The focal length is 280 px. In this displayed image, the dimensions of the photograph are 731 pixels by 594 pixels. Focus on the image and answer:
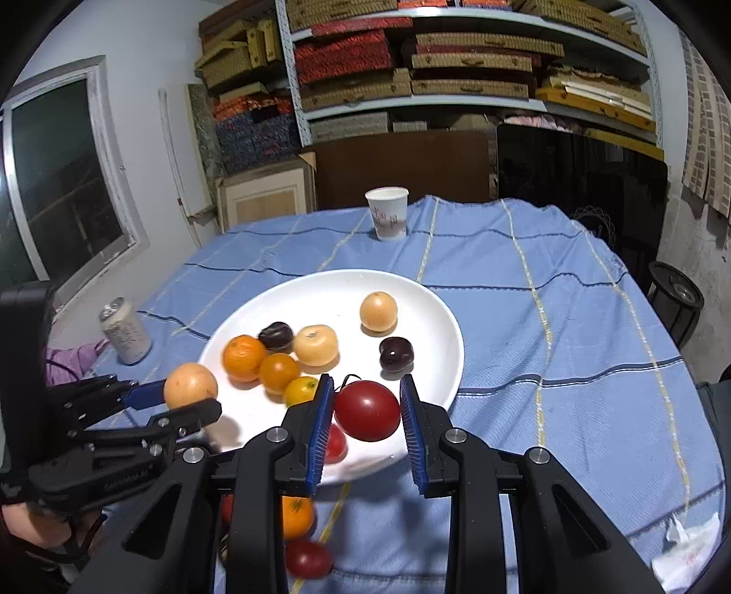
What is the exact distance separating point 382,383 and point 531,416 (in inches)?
5.28

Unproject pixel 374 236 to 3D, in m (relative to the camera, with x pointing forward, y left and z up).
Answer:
(0.508, -0.013, 0.140)

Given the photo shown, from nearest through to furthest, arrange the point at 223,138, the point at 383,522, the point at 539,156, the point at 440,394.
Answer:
the point at 383,522 → the point at 440,394 → the point at 539,156 → the point at 223,138

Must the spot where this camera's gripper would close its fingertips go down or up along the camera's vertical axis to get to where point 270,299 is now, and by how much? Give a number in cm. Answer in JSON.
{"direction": "up", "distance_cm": 5.2}

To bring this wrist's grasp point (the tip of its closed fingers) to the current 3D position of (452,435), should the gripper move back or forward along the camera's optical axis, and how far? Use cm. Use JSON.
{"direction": "back", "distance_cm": 5.4}

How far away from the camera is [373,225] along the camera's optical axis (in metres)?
0.55

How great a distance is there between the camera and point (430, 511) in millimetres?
151

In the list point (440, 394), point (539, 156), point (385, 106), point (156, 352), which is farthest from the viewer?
point (385, 106)

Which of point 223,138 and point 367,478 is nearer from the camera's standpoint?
point 367,478

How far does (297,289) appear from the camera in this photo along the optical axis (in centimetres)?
34.2

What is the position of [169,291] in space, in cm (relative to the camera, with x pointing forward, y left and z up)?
(45.1, 38.5, 4.0)

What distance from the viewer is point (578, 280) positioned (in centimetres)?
30.4

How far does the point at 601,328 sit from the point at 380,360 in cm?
25.4

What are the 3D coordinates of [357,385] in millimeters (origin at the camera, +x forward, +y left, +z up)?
(126, 5, -34)

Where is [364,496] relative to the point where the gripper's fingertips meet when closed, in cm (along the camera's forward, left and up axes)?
(4.1, 0.3, -9.5)

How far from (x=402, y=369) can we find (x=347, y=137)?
126.4 centimetres

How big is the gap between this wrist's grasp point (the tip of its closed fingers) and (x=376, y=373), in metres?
0.12

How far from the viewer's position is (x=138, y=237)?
1.04m

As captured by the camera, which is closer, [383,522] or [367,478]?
[383,522]

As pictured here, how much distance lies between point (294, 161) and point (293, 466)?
144.5 centimetres

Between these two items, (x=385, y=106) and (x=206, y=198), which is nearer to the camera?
(x=385, y=106)

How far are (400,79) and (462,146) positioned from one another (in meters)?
0.42

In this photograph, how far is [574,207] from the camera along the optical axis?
0.93 meters

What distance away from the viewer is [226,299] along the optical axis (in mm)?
405

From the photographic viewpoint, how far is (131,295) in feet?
3.36

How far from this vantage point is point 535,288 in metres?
0.32

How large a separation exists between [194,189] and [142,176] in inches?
14.27
